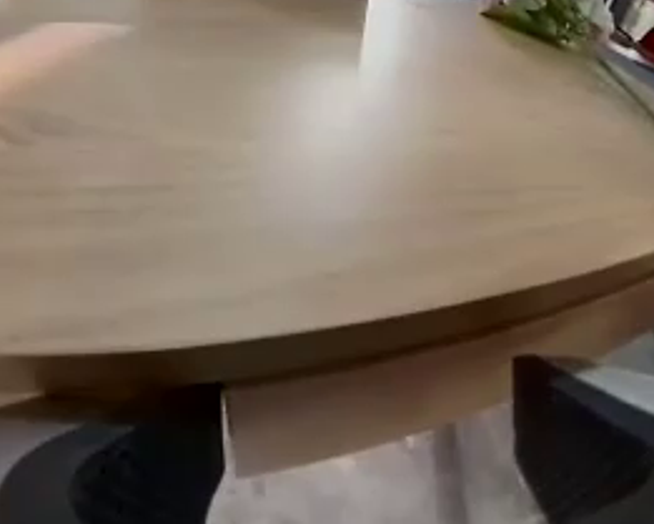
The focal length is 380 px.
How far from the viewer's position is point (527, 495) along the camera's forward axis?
45.2 centimetres

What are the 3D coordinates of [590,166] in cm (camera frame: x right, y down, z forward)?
(8.7, -2.8, 10.5)

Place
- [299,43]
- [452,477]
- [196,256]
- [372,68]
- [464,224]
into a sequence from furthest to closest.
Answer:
1. [452,477]
2. [299,43]
3. [372,68]
4. [464,224]
5. [196,256]

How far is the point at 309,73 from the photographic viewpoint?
13.5 cm

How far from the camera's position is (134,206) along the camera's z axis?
7.4 centimetres

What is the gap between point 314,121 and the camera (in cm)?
10.9

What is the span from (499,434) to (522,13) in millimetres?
551

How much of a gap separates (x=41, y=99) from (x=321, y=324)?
10.3 cm

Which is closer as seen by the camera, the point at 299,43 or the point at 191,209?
the point at 191,209

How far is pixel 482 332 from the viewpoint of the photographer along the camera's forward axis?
0.085 metres

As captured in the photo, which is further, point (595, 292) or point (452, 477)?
point (452, 477)

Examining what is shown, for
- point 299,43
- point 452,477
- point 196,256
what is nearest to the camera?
point 196,256

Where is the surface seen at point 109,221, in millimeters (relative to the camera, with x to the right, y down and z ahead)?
(-43, -6, 70)

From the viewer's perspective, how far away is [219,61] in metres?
0.126

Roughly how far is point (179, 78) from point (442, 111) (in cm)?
8.7

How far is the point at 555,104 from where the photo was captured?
168 mm

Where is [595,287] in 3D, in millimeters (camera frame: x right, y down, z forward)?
(76, 10, 95)

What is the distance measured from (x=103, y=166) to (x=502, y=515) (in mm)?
569

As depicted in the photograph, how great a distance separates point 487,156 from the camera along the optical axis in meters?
0.123

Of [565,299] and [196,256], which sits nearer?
[196,256]

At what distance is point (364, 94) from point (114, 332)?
93 millimetres

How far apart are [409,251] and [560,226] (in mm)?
52

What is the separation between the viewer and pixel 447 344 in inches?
3.26
